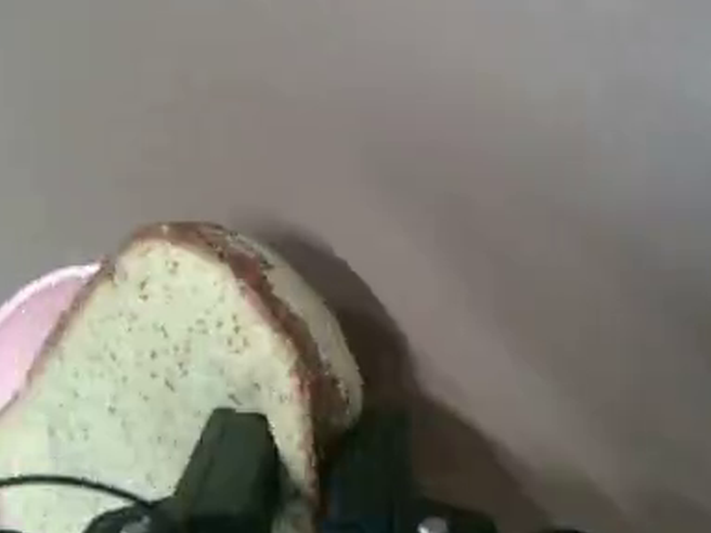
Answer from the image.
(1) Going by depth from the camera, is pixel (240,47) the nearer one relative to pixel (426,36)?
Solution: no
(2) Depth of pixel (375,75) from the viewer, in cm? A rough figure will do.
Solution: around 19 cm
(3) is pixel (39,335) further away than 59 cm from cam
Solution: no
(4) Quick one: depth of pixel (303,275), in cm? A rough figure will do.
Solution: around 21 cm
